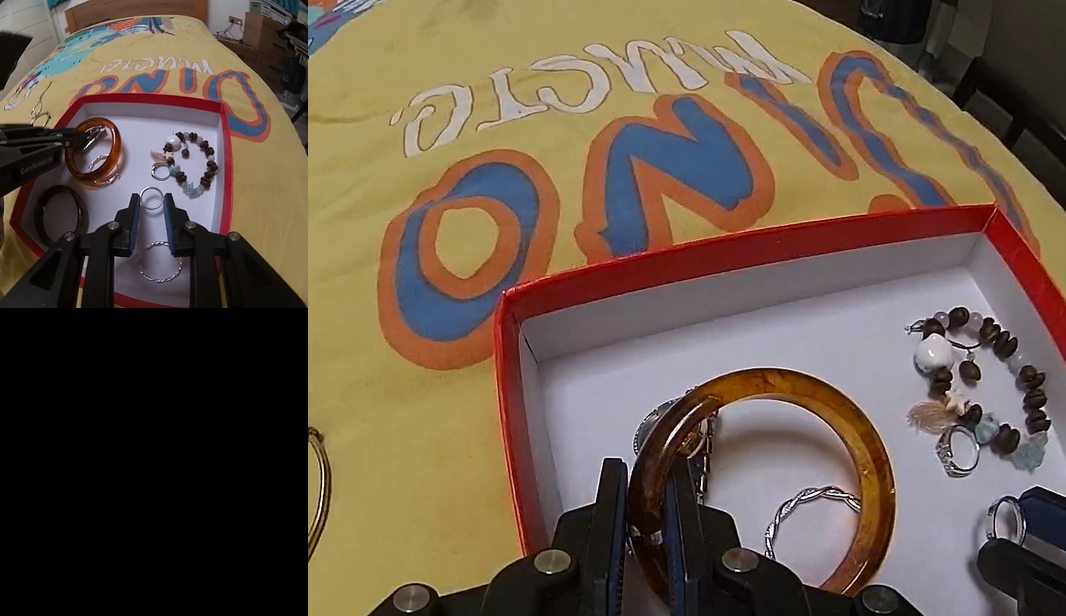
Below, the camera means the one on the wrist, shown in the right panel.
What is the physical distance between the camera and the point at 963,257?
0.178 m

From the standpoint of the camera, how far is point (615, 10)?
14.85 inches

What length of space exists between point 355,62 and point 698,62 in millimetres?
355

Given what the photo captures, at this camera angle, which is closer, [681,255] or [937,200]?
[681,255]

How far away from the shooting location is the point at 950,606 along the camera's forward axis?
106 mm

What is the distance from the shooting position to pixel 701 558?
7.6cm

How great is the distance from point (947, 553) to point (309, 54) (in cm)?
78.0

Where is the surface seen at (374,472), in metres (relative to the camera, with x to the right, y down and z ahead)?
(-0.100, 0.051, 0.114)

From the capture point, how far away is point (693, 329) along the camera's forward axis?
15.7 cm

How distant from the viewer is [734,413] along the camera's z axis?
14.1cm

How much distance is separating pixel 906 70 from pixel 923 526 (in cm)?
40.5

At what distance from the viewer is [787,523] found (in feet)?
0.400

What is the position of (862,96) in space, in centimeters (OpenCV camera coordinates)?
(12.6, -15.2, 28.0)

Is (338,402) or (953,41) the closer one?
(338,402)

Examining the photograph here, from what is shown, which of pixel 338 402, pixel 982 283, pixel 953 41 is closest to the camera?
pixel 338 402

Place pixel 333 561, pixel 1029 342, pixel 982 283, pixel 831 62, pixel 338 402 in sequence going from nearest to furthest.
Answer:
pixel 333 561, pixel 338 402, pixel 1029 342, pixel 982 283, pixel 831 62

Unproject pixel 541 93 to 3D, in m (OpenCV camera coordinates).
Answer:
(-0.087, -0.136, 0.252)

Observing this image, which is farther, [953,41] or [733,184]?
[953,41]

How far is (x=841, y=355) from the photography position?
15.6 centimetres

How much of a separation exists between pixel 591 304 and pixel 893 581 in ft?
0.424

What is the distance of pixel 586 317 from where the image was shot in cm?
13.8

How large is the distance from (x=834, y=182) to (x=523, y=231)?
0.458 ft

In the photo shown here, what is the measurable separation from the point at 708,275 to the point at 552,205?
8.4 centimetres
